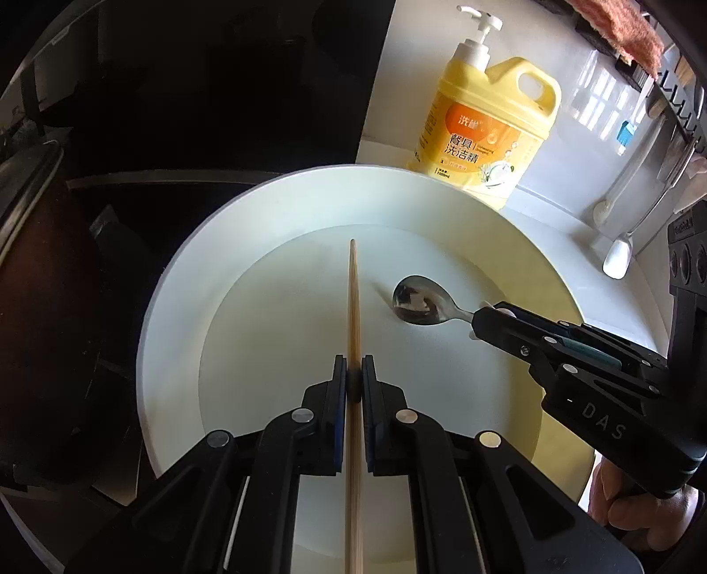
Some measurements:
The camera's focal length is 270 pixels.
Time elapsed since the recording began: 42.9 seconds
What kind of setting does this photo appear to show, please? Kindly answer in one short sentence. It appears to show a kitchen.
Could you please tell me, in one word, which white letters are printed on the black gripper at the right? DAS
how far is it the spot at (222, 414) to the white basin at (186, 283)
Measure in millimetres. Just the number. 78
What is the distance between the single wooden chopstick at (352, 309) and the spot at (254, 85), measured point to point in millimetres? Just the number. 237
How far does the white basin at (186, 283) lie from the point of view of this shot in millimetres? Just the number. 129
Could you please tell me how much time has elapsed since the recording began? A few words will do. 42.9 seconds
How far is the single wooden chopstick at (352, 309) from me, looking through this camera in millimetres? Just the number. 153
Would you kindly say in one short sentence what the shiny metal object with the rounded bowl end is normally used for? It is normally used for scooping or stirring food and drinks.
